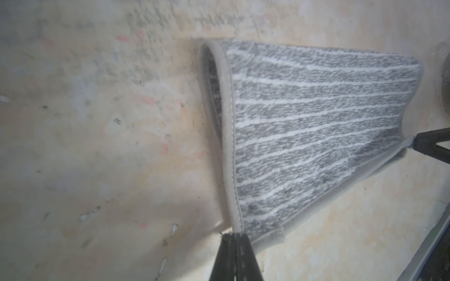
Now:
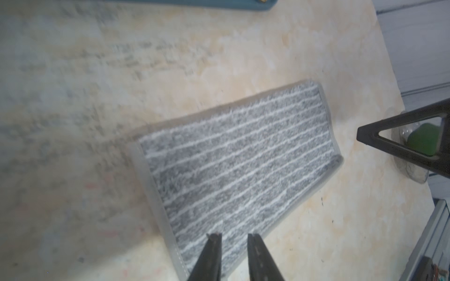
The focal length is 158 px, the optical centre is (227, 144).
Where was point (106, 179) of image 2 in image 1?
[139, 35]
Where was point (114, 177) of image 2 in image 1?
[148, 35]
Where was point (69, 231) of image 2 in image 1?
[102, 85]
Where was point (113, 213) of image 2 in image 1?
[149, 78]
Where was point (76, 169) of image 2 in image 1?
[104, 13]
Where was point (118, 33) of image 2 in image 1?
out of view
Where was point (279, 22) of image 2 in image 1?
out of view
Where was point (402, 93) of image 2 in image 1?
out of view
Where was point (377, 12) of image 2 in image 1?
out of view
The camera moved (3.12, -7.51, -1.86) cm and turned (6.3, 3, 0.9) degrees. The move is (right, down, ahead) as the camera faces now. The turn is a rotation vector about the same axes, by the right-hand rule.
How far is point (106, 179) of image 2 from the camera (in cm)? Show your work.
Same point in image 1: (139, 35)
Lens distortion: small, but non-square pixels can throw off triangulation
Depth by eye ≈ 11.8 cm
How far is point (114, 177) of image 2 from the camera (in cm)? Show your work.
Same point in image 1: (148, 35)
Lens distortion: small, but non-square pixels can throw off triangulation
Depth by eye ≈ 12.0 cm
